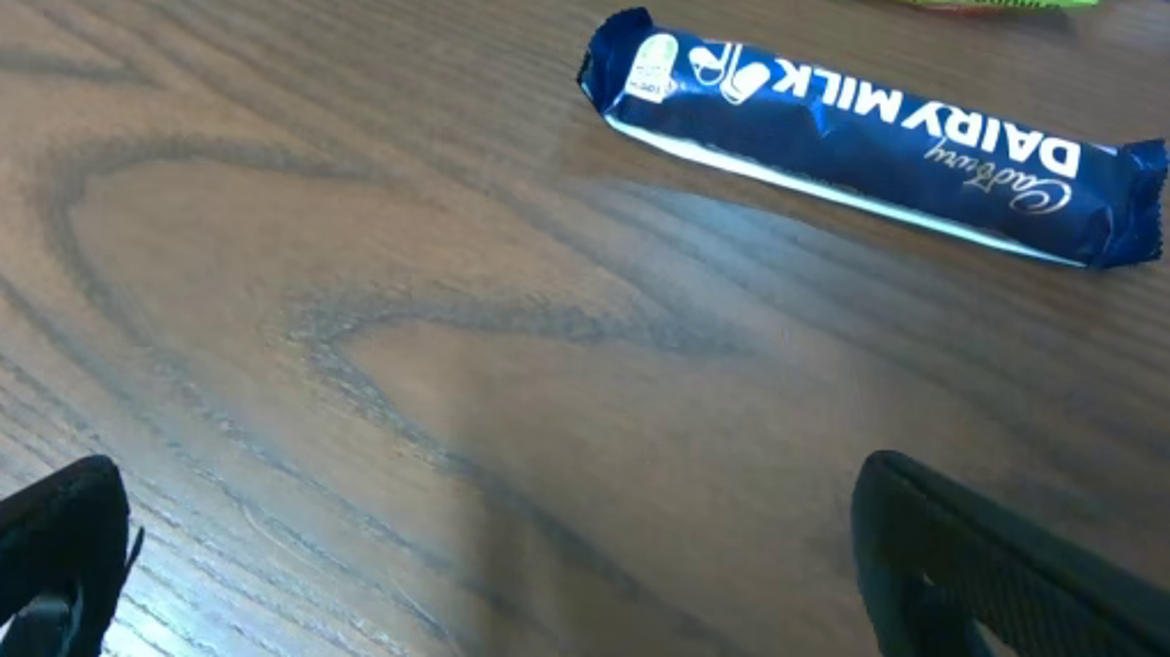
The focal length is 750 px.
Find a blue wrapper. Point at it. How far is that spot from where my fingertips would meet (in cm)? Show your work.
Where the fingertips would meet: pixel (476, 516), depth ≈ 9.5 cm
Blue wrapper: pixel (798, 127), depth ≈ 18.9 cm
Ahead = object depth − fingertip depth = 18.9 − 9.5 = 9.4 cm
Right of the fingertips ≈ 8.1 cm
Down from the fingertips ≈ -6.4 cm
Total distance = √(ahead² + right² + down²) = √(9.4² + 8.1² + (-6.4)²) = 14.0 cm
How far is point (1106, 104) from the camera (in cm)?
21.2
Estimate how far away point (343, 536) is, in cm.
17.3
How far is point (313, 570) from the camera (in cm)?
17.0
